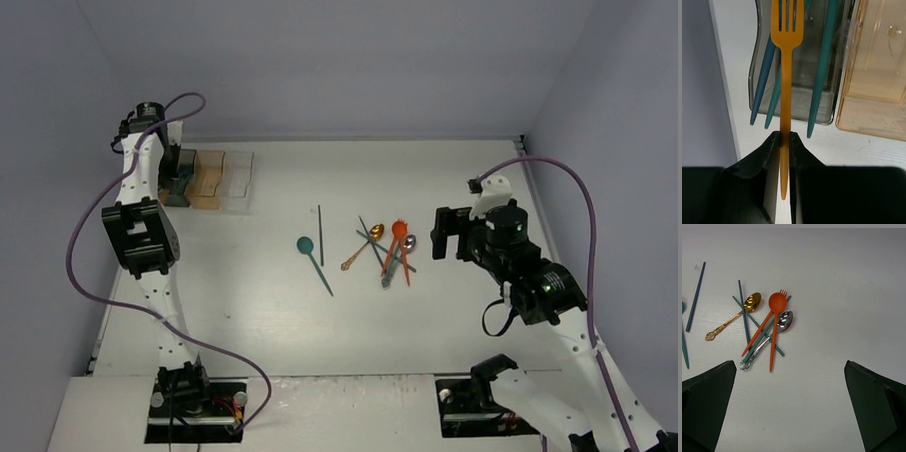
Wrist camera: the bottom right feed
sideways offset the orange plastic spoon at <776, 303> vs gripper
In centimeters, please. 2.8 cm left, more or less.
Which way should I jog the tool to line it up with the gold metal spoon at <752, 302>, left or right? Should be left.
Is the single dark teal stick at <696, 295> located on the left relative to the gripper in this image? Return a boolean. True
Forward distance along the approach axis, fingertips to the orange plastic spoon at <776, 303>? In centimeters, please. 25.1 cm ahead.
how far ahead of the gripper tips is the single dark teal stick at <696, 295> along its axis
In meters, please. Around 0.289 m to go.
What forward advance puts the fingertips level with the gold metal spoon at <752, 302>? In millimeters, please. About 252 mm, forward only.
